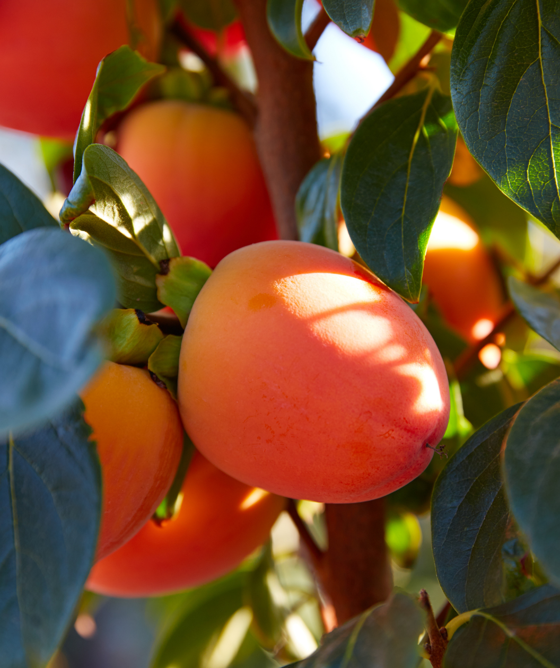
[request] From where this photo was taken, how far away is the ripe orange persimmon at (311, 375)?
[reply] The camera is 0.24 metres from the ripe orange persimmon at (311, 375).
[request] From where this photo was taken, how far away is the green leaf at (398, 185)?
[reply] The camera is 0.28 metres from the green leaf at (398, 185).
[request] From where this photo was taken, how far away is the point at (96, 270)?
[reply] The camera is 0.20 metres from the point at (96, 270).
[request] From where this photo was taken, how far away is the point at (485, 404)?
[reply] The camera is 0.36 metres from the point at (485, 404).
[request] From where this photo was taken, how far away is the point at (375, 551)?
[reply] The camera is 0.33 metres from the point at (375, 551).
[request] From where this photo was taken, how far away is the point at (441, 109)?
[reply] The camera is 0.30 metres from the point at (441, 109).
